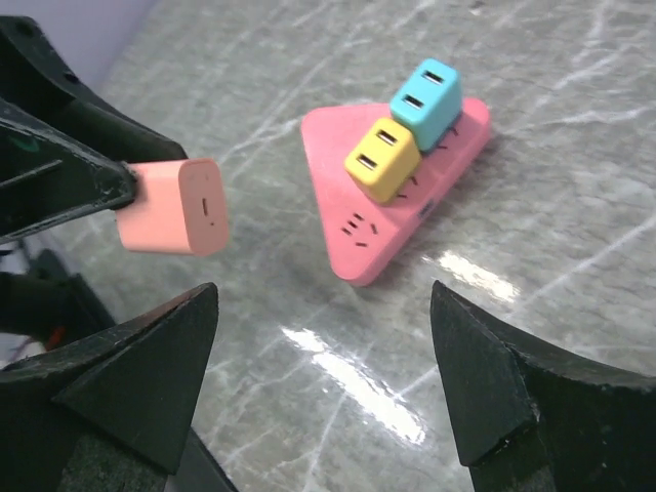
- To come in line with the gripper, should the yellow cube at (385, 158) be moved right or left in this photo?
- left
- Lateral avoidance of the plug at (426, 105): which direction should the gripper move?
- left
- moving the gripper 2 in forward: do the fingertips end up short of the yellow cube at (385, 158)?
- yes
